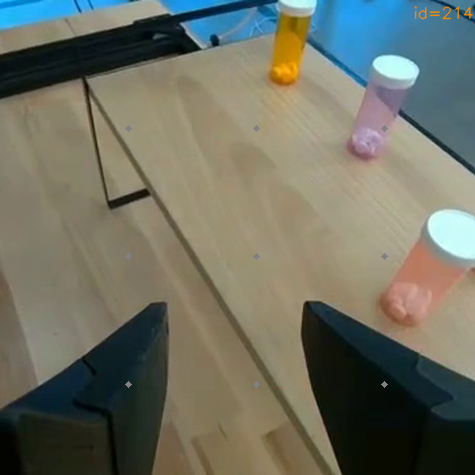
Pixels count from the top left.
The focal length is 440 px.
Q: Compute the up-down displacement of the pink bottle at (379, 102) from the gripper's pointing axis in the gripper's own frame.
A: 4.3 centimetres up
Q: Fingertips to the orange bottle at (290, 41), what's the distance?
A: roughly 27.7 centimetres
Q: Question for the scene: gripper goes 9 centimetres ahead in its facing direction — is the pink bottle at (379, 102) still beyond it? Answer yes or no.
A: yes
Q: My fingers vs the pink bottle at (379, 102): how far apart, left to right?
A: 9.8 centimetres right
